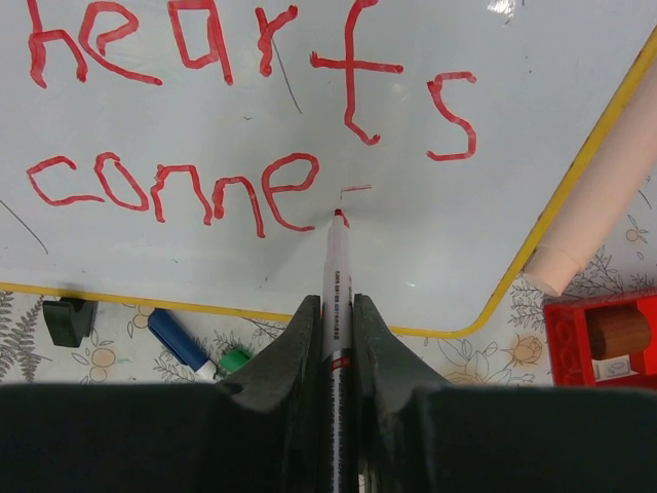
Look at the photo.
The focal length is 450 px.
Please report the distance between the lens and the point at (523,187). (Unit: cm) 17.9
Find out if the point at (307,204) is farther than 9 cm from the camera Yes
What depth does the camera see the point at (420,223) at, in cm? 19.5
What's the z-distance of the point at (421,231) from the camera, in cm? 19.8
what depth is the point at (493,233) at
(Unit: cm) 19.6
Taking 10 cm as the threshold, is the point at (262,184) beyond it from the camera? Yes
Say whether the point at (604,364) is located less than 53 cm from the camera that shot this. Yes
